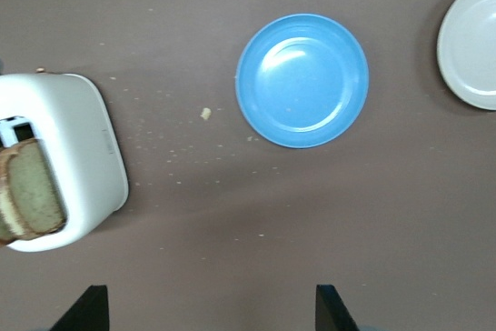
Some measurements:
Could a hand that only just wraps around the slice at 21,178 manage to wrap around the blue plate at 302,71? no
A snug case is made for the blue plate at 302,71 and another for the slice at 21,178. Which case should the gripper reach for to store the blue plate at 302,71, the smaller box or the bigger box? the bigger box
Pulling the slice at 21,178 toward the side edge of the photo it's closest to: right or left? left
